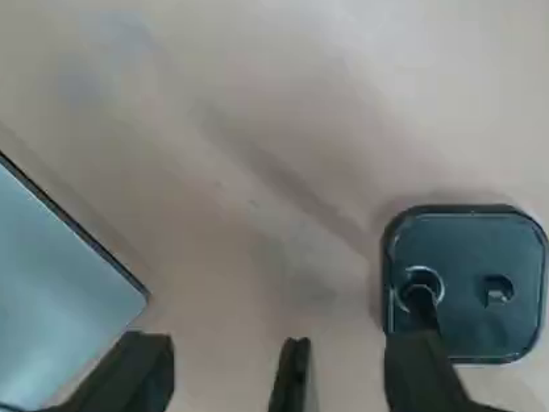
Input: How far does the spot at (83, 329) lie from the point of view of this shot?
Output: 0.430 meters
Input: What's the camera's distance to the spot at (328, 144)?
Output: 0.374 meters
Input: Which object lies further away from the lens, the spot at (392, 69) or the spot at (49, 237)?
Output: the spot at (49, 237)
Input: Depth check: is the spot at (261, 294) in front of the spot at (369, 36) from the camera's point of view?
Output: no
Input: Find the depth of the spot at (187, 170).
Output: 0.393 meters
